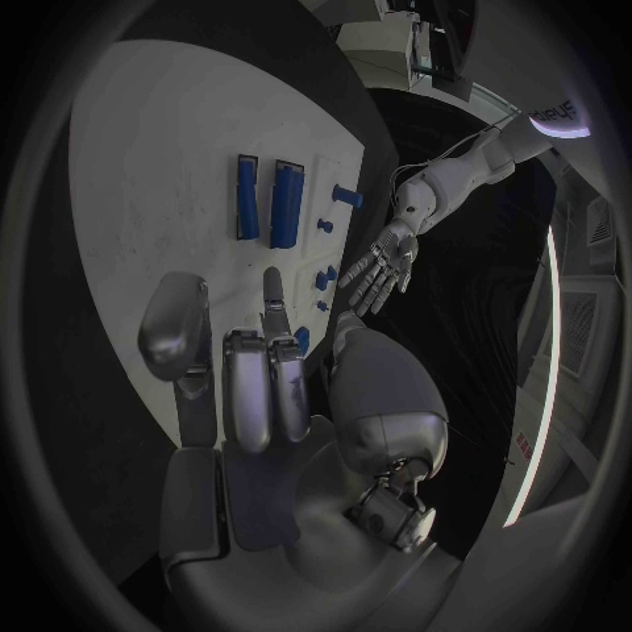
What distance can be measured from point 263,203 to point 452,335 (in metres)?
1.013

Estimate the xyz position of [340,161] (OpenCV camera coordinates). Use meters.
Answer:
(0.047, -0.202, 0.246)

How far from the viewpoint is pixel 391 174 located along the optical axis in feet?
1.679

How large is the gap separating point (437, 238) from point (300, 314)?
0.810m

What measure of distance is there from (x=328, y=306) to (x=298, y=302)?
15.1 cm

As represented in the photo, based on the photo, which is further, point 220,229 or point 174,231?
point 220,229

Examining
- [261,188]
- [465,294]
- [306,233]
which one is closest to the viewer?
[261,188]

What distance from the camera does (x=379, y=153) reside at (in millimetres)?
369

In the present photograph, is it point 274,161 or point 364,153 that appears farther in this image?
point 364,153

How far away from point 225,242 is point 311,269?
0.172 metres

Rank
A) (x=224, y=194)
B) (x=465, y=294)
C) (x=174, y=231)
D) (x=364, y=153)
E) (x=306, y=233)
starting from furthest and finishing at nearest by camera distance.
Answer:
(x=465, y=294)
(x=364, y=153)
(x=306, y=233)
(x=224, y=194)
(x=174, y=231)

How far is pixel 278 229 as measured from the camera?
16.9 centimetres

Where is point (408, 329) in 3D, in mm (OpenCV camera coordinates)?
(509, 60, 845)

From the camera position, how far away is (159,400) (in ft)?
0.432

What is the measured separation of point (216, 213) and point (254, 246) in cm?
5.6

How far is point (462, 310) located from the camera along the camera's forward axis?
73.4cm

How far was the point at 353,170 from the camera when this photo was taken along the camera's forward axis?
0.951 feet

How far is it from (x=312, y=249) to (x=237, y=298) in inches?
5.82

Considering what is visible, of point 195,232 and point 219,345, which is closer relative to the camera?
point 195,232

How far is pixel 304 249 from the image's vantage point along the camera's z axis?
0.859 ft

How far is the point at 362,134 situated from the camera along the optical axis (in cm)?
27.1

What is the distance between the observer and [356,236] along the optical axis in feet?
1.401

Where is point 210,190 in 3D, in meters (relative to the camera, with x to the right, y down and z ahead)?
(-0.084, -0.083, 0.118)
